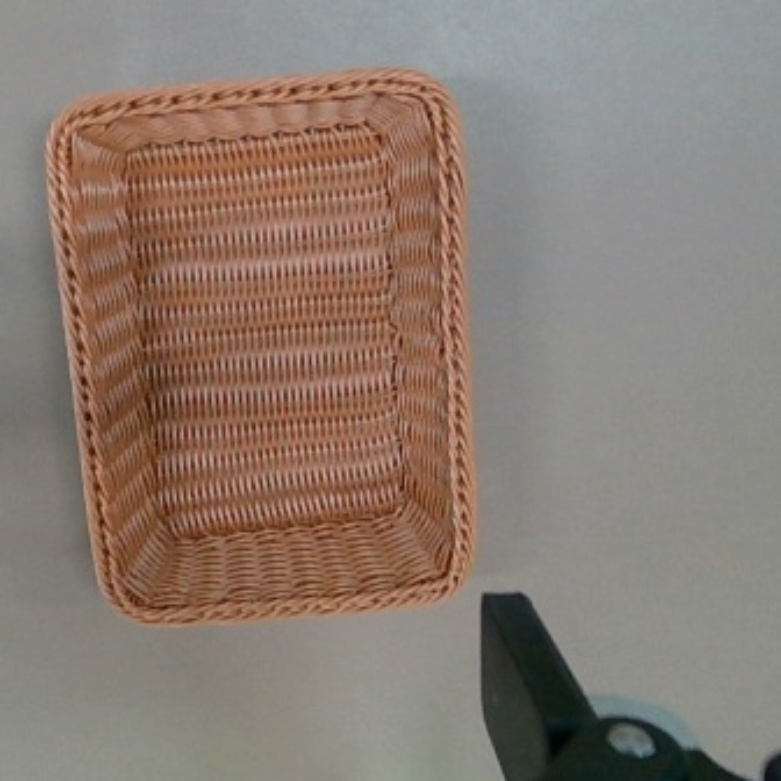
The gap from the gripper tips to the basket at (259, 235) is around 44.3 cm.
